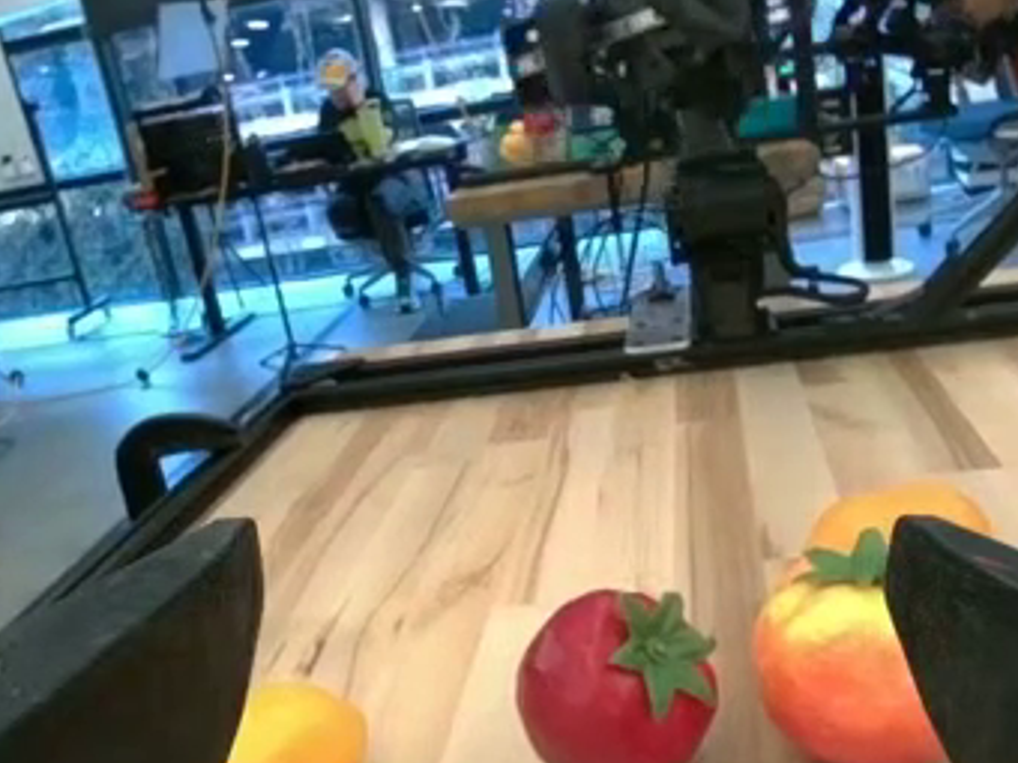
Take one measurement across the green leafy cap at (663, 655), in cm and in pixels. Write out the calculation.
Actual span ~ 4.1 cm
Edges: (663, 596), (663, 716)
Apparent span = 716 - 596 = 120 px
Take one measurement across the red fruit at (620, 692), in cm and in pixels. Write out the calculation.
Actual span ~ 6.6 cm
Edges: (519, 692), (717, 692)
Apparent span = 717 - 519 = 198 px
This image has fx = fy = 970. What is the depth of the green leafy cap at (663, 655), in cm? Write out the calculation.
Distance from the camera = focal length * actual span / apparent span = 970 * 4.1 / 120 = 33.1 cm
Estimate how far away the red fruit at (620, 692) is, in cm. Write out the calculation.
Distance from the camera = focal length * actual span / apparent span = 970 * 6.6 / 198 = 32.3 cm
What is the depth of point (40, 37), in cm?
447.1
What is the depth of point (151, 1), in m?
4.402
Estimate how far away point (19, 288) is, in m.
4.652
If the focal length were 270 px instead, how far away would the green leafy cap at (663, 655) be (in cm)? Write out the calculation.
Distance from the camera = focal length * actual span / apparent span = 270 * 4.1 / 120 = 9.2 cm
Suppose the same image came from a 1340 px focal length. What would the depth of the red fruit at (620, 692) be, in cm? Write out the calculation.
Distance from the camera = focal length * actual span / apparent span = 1340 * 6.6 / 198 = 44.7 cm
